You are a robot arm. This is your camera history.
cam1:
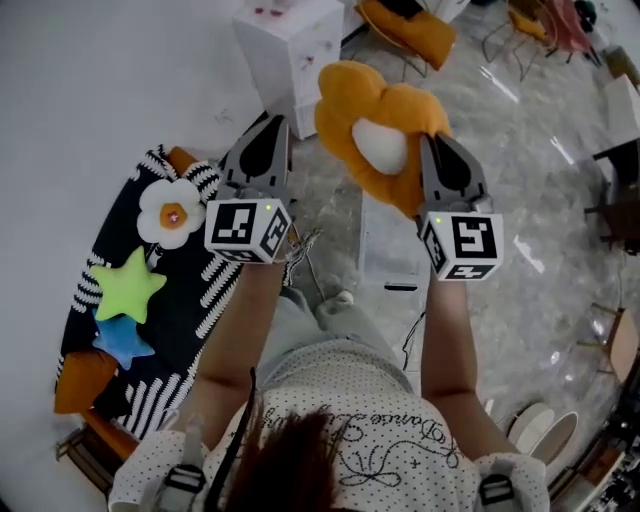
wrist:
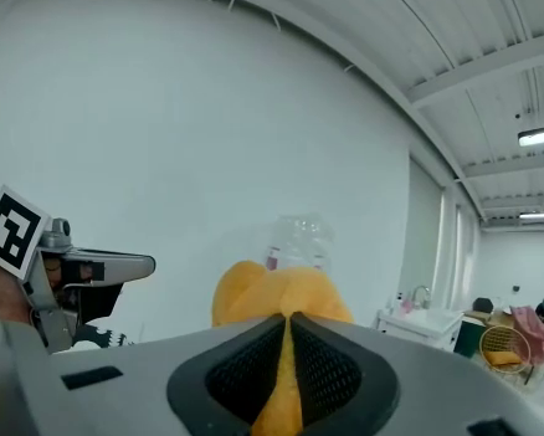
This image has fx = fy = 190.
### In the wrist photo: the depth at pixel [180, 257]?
It's about 79.0 cm away.

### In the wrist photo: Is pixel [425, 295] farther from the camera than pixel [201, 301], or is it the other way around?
Pixel [425, 295] is the more distant one.

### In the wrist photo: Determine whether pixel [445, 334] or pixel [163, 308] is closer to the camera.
Pixel [163, 308], by the look of it.

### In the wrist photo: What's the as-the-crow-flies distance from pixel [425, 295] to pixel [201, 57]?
My estimate is 257.4 cm.

